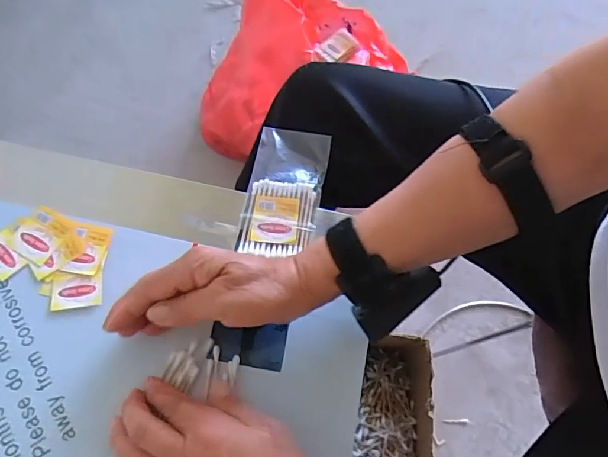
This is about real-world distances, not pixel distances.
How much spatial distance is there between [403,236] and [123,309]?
19.9cm

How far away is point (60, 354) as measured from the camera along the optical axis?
354 millimetres

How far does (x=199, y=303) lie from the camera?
30.5 centimetres

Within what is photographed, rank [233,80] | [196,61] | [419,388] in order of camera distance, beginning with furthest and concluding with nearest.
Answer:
[196,61], [233,80], [419,388]

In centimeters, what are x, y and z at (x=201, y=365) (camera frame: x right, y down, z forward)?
(-8.0, 10.6, 35.6)

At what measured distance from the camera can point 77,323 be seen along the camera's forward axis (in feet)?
1.191

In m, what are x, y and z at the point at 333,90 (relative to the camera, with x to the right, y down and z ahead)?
(0.027, -0.127, 0.421)

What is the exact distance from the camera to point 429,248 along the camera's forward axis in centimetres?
29.9

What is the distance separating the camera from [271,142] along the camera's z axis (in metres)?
0.438

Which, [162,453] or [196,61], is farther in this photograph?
[196,61]

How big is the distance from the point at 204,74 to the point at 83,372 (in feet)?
2.800

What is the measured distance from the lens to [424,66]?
3.608ft

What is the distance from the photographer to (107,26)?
3.447 feet

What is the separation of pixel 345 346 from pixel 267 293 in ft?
0.327

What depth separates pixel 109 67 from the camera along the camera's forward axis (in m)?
1.023

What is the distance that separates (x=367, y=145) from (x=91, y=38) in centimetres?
89.2

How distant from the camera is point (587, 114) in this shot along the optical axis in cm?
24.0

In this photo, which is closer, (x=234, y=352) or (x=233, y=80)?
(x=234, y=352)

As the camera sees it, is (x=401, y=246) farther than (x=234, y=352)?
No

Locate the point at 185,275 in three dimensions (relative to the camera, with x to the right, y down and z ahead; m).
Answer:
(-0.081, 0.032, 0.315)

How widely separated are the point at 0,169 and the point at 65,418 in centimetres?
22.6

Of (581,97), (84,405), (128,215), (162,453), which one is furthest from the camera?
(128,215)

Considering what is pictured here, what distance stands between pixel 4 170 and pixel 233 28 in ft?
2.649
